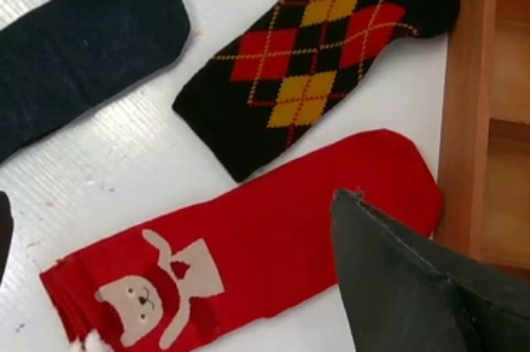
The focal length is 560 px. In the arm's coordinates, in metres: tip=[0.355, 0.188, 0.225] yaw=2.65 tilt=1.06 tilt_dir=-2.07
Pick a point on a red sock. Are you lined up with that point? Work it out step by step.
Red sock: at (247, 254)
Spot straight below the gripper: (181, 227)
Gap right in the picture ~ 0.041 m
Gap up in the picture ~ -0.018 m
Picture right, in the arm's axes = (cos(yaw), sin(yaw)) = (cos(2.65), sin(2.65)) = (-0.882, 0.472)
Picture up, in the arm's axes = (-sin(yaw), cos(yaw)) = (-0.472, -0.882)
Move = gap right * picture right + gap up * picture up = 0.041 * (-0.882, 0.472) + (-0.018) * (-0.472, -0.882) = (-0.028, 0.035) m
Target = tip + move = (0.355, 0.188) + (-0.028, 0.035) = (0.327, 0.223) m
Distance to move = sqrt((-0.028)**2 + 0.035**2) = 0.045 m
Lined up (within 0.02 m)? 0.045 >= 0.02, so no
